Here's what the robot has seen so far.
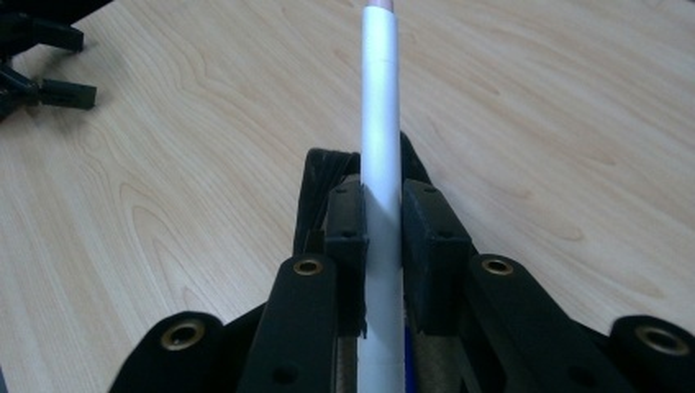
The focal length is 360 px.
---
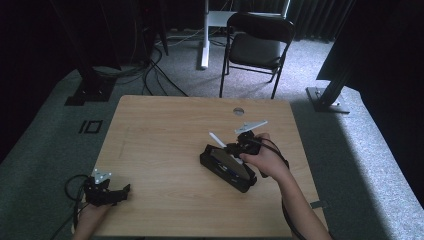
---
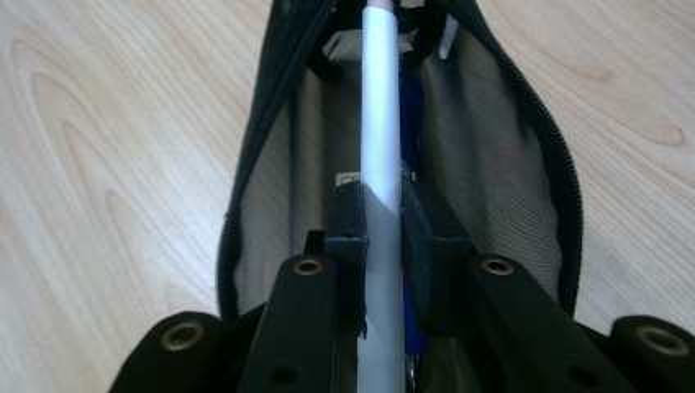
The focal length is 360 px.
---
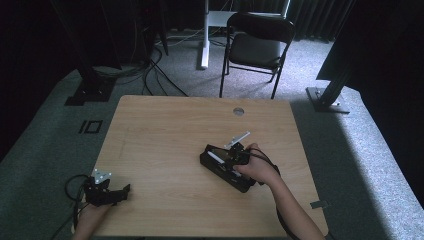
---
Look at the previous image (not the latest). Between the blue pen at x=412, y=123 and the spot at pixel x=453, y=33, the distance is 1.6in.
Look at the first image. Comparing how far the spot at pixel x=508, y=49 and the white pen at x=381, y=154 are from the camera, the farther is the spot at pixel x=508, y=49.
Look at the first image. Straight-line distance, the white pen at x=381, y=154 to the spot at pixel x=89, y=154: 12.9in.
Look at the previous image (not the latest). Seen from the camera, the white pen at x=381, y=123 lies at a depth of 4.4in.
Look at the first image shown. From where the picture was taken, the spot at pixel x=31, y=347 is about 9.7in away.
